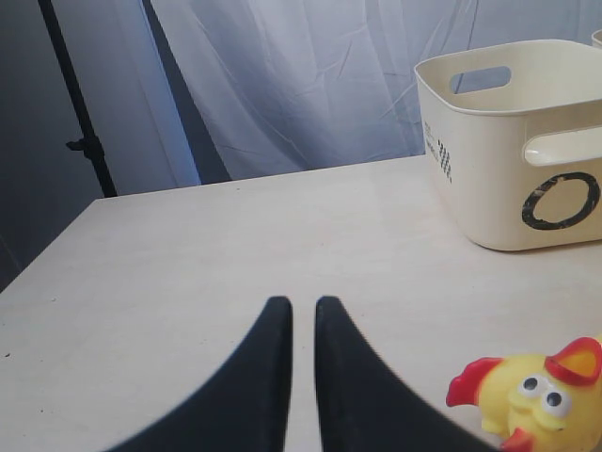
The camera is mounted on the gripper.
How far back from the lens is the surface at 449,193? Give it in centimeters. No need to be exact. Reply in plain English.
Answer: Estimated at 49cm.
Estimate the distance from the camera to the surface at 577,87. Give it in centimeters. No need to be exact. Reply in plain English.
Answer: I'd estimate 52cm.
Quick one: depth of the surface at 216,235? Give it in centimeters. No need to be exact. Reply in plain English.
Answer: Roughly 58cm from the viewpoint.
